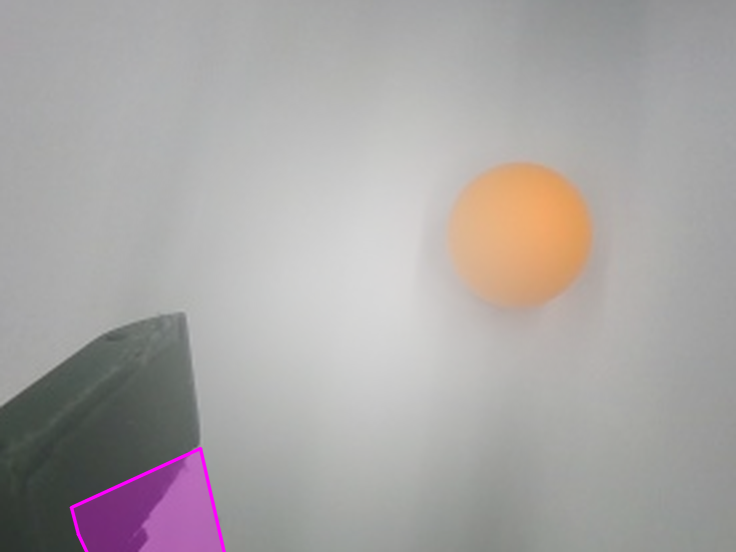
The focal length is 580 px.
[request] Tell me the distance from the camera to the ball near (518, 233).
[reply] 14.9 centimetres
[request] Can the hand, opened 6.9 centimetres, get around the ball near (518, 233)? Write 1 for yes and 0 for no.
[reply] 1
